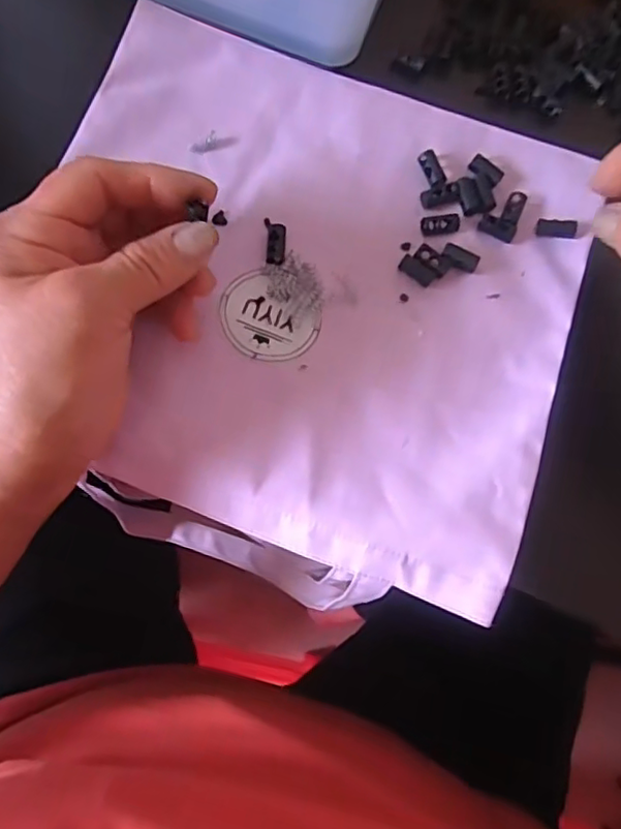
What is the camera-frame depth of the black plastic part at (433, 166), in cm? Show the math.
Edge pixels: (423, 151), (440, 186)
Physical span parallel to the image plane ≈ 2.0 cm
Span in the image = √((440 - 423)² + (186 - 151)²) = 39 px
Focal length ≈ 640 px
Depth = focal length · physical span / span in the image = 640 · 2.0 / 39 = 32.8 cm
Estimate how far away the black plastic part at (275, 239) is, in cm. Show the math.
Edge pixels: (269, 218), (270, 265)
Physical span parallel to the image plane ≈ 2.3 cm
Span in the image = √((270 - 269)² + (265 - 218)²) = 47 px
Depth = focal length · physical span / span in the image = 640 · 2.3 / 47 = 31.3 cm
